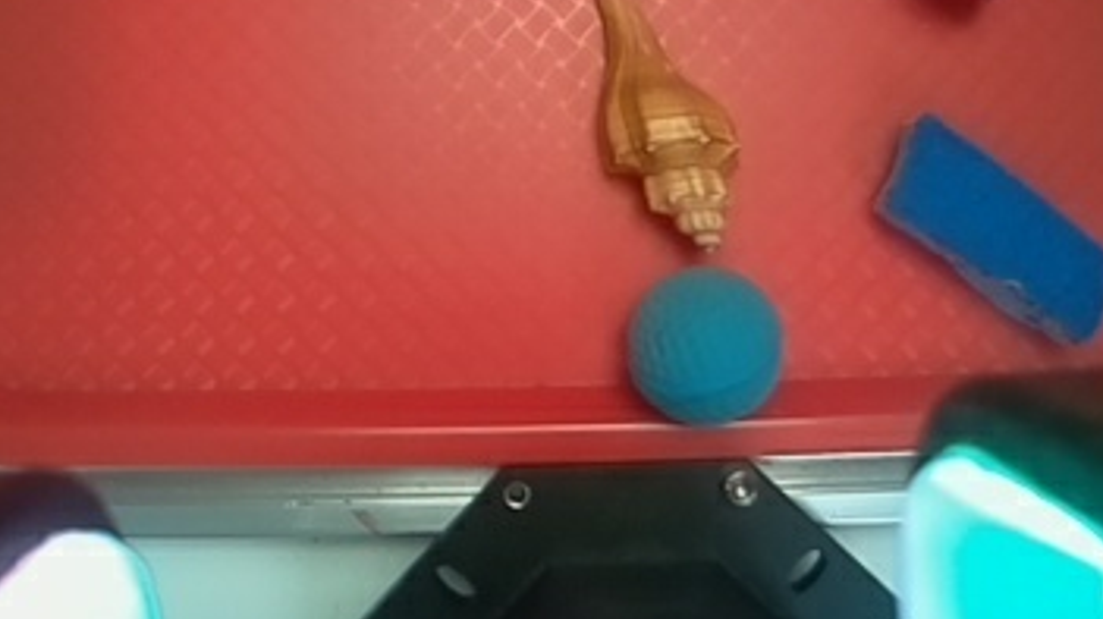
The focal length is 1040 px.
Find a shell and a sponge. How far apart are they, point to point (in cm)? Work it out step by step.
Shell: pixel (661, 114), depth ≈ 27.4 cm
Sponge: pixel (997, 227), depth ≈ 28.4 cm
Offset in the image plane ≈ 9.9 cm
Depth offset = 28.4 - 27.4 = 1.0 cm
Total distance = √(offset in the image plane² + depth offset²) = √(9.9² + 1.0²) = 10.0 cm
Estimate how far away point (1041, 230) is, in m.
0.284
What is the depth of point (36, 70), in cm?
29.4
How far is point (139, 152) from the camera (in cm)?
29.2
